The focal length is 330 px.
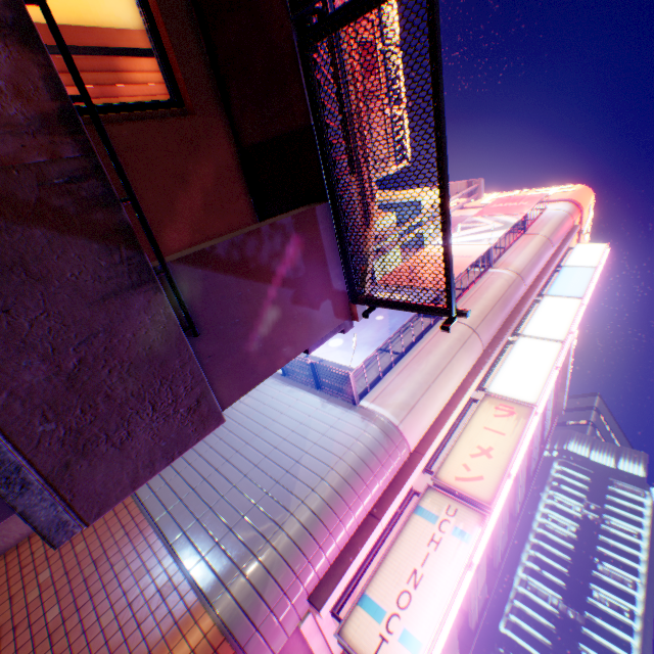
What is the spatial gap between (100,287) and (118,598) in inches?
233

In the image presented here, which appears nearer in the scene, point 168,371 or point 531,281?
point 168,371

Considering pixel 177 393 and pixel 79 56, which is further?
pixel 79 56

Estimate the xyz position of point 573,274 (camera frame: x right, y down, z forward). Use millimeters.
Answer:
(11214, -2391, 14859)

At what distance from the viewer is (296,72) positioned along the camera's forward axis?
286 centimetres

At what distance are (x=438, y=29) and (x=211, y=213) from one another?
8.71 feet

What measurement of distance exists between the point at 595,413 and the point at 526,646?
54.9 m

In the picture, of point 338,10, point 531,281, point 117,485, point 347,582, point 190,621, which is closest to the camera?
point 117,485

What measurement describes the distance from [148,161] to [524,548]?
67.2 meters

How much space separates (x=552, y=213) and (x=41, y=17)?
21427mm

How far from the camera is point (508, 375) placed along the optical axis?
10078mm

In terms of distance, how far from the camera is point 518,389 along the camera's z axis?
31.1 feet

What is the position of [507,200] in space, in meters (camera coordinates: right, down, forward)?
(10.38, -7.26, 18.81)

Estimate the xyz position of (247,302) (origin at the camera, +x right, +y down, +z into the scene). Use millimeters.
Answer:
(-681, -206, 2811)

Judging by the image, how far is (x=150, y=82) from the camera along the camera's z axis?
3371mm

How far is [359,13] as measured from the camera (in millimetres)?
2287

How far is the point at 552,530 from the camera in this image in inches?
2028

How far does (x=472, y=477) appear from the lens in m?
7.44

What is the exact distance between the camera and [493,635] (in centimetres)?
4262

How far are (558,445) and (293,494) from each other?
76.6 metres

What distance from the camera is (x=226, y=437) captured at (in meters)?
7.89

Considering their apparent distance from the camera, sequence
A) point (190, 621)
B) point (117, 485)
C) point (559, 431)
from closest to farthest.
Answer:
point (117, 485)
point (190, 621)
point (559, 431)
